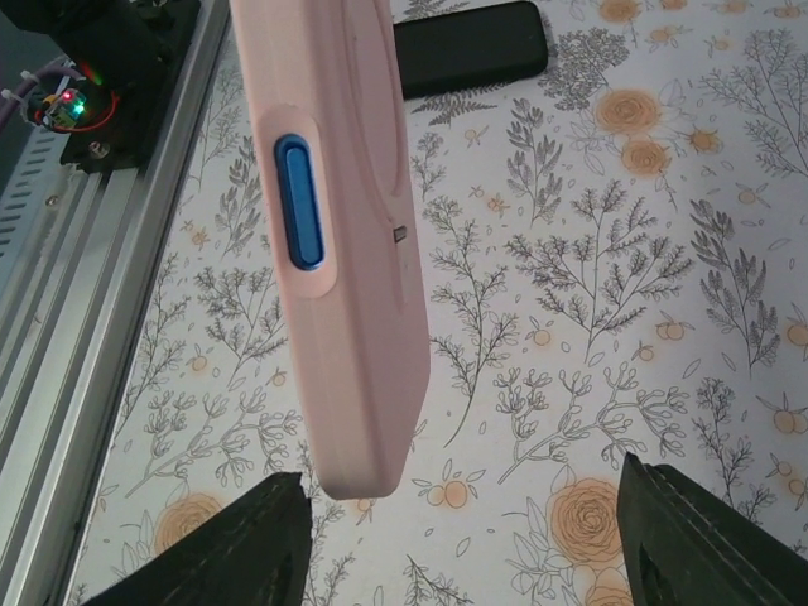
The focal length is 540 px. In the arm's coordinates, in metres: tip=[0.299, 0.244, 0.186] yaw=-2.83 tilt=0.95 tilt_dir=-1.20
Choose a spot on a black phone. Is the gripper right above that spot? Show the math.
Black phone: at (469, 48)
Spot straight below the gripper: (513, 566)
Error right in the picture ≈ -0.020 m
Error up in the picture ≈ 0.343 m
Picture right, in the arm's axes = (cos(yaw), sin(yaw)) = (cos(-2.83), sin(-2.83)) = (-0.952, -0.307)
Picture up, in the arm's axes = (-sin(yaw), cos(yaw)) = (0.307, -0.952)
Move = error right × picture right + error up × picture up = -0.020 × (-0.952, -0.307) + 0.343 × (0.307, -0.952) = (0.124, -0.320) m
Goal = tip + move = (0.299, 0.244) + (0.124, -0.320) = (0.423, -0.076) m
Length of the move = √(0.124² + (-0.320)²) = 0.343 m
Lined up (within 0.02 m)? 0.343 ≥ 0.02, so no
